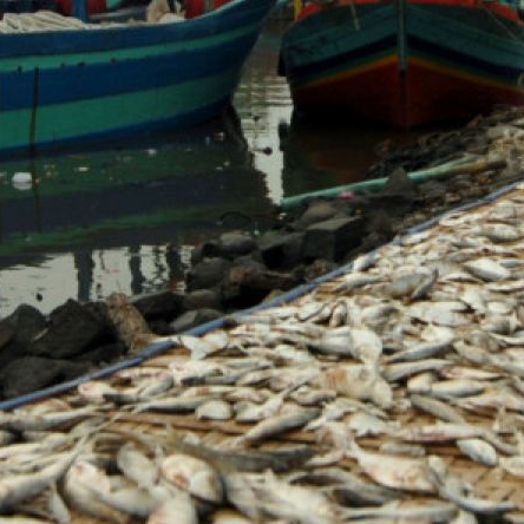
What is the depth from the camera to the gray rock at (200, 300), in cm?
870.3
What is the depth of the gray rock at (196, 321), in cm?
780.5
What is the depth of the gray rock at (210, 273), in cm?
972.7
